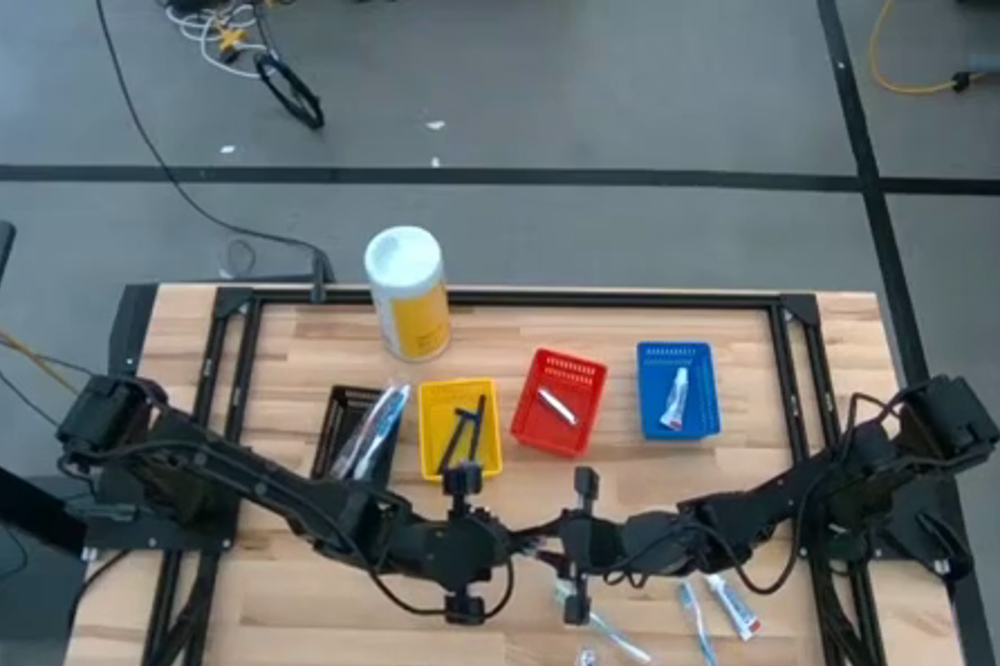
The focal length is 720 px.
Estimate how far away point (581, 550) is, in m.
0.765
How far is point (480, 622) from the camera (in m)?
0.805
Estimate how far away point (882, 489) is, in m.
0.824
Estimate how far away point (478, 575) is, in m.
0.824
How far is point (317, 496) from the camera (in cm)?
70.6
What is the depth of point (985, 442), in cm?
66.2
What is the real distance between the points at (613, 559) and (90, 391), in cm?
56.0
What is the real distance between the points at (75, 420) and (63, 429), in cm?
1.3
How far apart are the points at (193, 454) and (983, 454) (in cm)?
72.9
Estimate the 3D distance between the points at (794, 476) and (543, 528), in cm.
29.0
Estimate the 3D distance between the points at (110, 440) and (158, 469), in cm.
14.5
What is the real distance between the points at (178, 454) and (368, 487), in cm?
18.4
